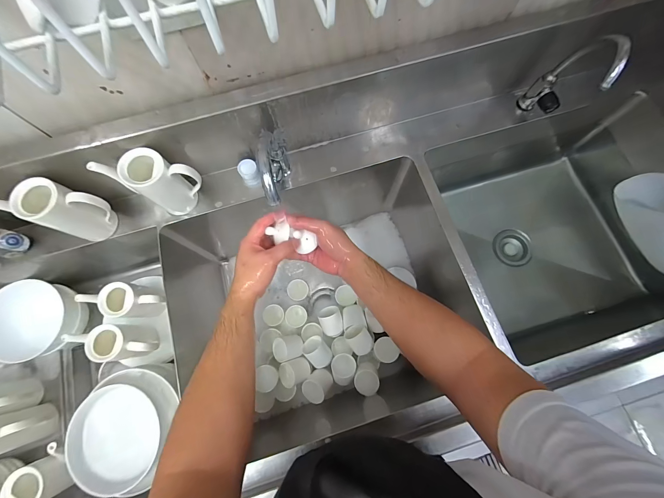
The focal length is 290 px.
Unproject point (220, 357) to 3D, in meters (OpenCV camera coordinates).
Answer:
(-0.143, 0.140, 0.370)

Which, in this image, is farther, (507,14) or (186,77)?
(507,14)

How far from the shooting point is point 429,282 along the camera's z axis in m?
0.83

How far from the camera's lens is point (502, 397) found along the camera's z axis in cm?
29.3

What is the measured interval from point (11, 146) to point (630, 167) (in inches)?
56.51

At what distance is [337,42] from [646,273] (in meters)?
0.97

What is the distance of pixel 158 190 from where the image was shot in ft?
1.82

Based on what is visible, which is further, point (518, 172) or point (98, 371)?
point (518, 172)

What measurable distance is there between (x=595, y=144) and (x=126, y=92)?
1195 millimetres

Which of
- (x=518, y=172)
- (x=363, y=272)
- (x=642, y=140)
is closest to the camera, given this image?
(x=363, y=272)

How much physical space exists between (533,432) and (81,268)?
101.0cm

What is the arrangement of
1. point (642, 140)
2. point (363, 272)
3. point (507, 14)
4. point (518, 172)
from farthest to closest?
point (518, 172) > point (642, 140) > point (507, 14) > point (363, 272)

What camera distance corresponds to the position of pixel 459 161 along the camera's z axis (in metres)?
1.17

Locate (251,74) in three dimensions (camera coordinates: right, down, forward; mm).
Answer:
(-145, -313, 516)

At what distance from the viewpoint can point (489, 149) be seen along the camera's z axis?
1.07 metres

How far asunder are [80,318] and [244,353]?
60.4 centimetres

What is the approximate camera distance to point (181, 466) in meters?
0.28

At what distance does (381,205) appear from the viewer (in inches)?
36.03

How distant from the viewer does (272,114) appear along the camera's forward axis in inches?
21.32

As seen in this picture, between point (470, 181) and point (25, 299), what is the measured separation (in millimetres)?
1498

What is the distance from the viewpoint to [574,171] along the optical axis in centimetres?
89.0

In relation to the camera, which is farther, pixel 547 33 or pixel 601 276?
pixel 601 276

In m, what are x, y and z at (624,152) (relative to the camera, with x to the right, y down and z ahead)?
(0.820, -0.270, 0.805)
